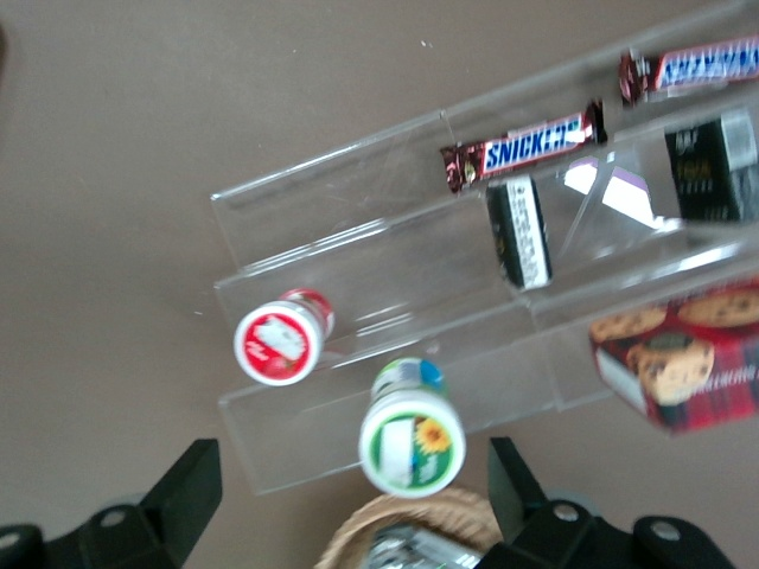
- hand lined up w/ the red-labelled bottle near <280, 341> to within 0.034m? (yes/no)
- no
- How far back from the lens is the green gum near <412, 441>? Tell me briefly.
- The green gum near <412, 441> sits about 0.238m away.
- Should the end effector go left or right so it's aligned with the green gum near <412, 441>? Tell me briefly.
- Looks like right.
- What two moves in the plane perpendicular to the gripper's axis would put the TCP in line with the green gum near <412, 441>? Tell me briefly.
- Go 0.023m to the right and 0.039m down.
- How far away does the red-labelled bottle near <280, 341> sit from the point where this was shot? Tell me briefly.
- The depth is 0.297m.
